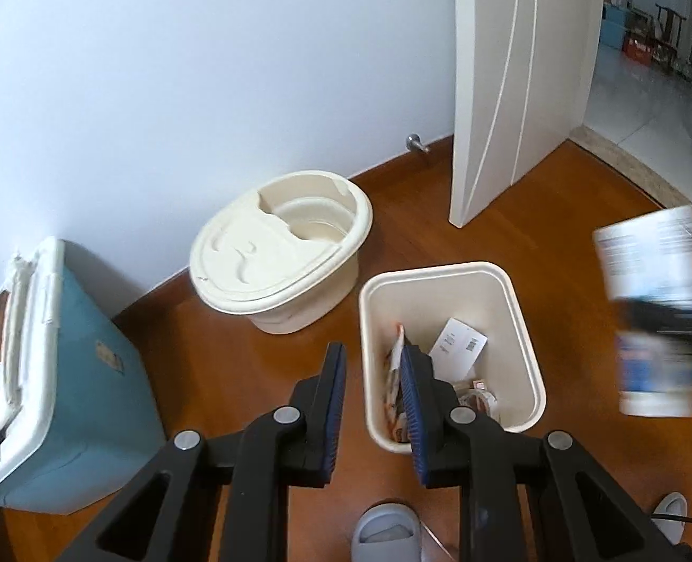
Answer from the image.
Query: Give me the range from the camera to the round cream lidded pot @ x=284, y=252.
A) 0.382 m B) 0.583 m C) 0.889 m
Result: B)
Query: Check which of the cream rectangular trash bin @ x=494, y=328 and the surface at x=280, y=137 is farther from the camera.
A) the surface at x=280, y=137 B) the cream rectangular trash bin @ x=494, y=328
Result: A)
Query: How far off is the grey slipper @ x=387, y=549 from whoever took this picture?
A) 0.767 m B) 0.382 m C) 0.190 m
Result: B)
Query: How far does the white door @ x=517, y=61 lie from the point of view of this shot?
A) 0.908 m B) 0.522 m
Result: B)
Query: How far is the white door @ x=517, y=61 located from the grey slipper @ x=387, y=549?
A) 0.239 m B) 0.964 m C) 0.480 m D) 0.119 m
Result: B)
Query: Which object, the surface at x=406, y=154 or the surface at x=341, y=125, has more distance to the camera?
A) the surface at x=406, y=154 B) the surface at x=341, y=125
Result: A)
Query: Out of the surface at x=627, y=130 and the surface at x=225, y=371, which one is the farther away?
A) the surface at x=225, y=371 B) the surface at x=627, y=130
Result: B)
